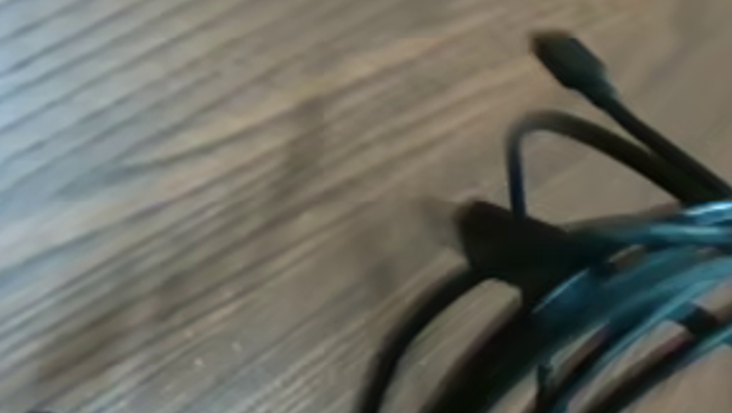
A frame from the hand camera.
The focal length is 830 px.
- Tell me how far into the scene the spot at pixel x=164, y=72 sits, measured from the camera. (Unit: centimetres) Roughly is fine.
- The depth is 26 centimetres.
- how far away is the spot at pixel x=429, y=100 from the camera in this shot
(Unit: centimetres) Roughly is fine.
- 32 centimetres, roughly.
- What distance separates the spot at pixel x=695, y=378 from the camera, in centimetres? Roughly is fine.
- Depth: 44 centimetres.
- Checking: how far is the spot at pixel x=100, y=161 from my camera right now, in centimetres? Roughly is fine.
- That's 25 centimetres.
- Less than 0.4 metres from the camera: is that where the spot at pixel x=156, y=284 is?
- Yes.
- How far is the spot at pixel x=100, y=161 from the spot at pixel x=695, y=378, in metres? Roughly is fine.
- approx 0.33 metres
